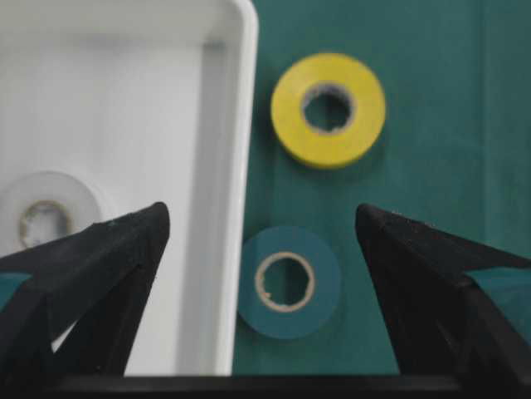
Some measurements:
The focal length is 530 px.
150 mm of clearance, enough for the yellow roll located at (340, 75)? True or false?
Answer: True
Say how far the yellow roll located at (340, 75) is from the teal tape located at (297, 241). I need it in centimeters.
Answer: Estimated: 12 cm.
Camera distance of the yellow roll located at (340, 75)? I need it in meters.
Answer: It's 0.36 m away.
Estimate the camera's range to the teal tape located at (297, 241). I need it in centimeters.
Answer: Looks like 34 cm.
